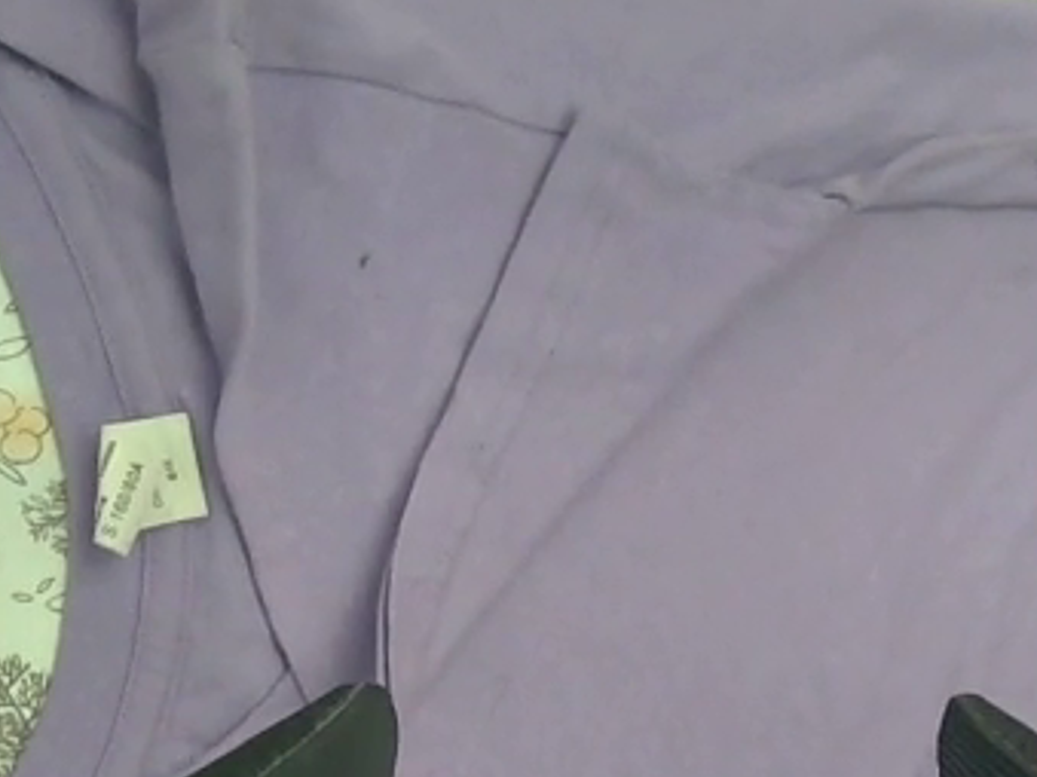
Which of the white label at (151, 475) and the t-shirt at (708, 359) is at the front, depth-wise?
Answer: the white label
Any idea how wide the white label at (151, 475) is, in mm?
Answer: 22 mm
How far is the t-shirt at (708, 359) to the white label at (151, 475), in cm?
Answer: 16.0 cm
